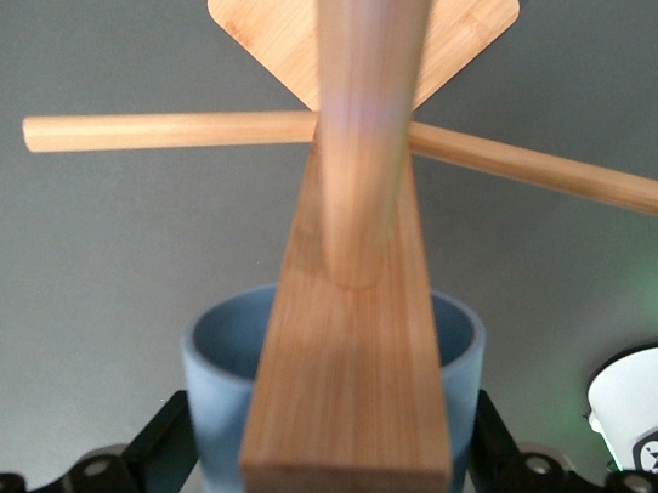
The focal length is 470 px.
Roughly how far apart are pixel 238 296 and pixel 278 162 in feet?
0.91

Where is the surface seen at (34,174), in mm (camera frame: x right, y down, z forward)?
(-265, -65, 433)

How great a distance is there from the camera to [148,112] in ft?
1.27

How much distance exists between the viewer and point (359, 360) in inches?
3.50

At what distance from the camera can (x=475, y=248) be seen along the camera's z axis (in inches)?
17.46

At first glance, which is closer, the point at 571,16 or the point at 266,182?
the point at 571,16

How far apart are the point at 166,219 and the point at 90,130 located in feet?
1.10

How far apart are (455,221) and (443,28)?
0.558ft

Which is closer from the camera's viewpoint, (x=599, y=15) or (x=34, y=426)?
(x=599, y=15)

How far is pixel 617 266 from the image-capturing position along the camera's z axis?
44.2cm

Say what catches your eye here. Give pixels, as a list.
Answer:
- cup (222, 363)

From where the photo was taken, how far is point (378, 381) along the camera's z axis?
0.09 meters

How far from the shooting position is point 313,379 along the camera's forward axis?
0.283 feet

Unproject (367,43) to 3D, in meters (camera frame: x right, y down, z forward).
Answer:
(0.005, -0.027, 0.063)

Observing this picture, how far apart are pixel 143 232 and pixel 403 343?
16.59 inches

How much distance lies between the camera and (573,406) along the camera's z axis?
57.8 cm

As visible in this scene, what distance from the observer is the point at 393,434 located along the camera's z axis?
77 millimetres

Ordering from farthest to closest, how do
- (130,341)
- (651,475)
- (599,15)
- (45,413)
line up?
(45,413)
(130,341)
(599,15)
(651,475)
